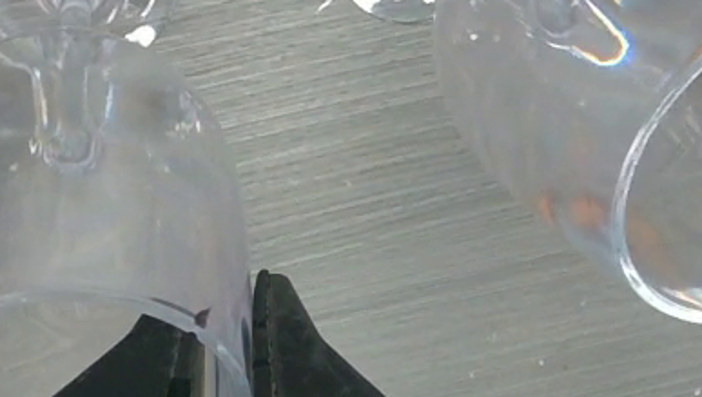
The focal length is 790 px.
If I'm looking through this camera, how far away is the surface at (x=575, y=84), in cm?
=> 12.4
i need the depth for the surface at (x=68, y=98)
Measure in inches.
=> 5.2
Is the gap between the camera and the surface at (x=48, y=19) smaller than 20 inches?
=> yes
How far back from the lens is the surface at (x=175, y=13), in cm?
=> 26.5
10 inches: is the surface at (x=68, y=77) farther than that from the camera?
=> no
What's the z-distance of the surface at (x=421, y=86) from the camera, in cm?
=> 30.3
